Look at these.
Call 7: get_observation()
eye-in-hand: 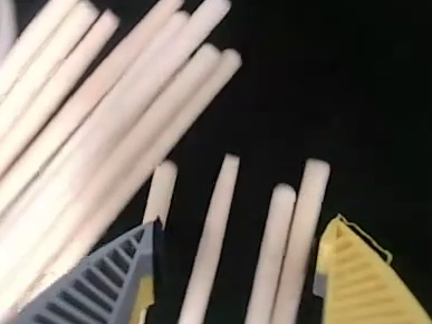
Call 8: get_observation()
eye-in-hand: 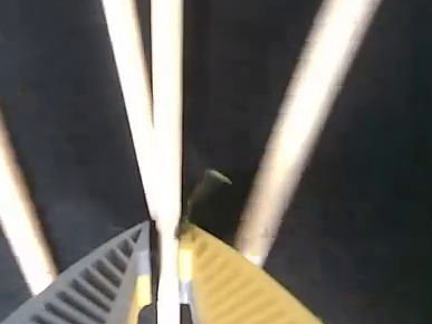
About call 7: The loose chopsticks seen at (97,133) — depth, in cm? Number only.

12.8

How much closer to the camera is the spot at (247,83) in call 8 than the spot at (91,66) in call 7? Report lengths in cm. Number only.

2.1

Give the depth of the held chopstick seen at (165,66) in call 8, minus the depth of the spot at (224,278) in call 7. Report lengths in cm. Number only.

-3.0

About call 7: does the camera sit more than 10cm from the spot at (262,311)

yes

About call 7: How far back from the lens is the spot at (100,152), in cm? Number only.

12.8

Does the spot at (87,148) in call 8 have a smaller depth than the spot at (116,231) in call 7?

yes

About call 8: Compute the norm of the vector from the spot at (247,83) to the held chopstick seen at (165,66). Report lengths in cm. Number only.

1.7

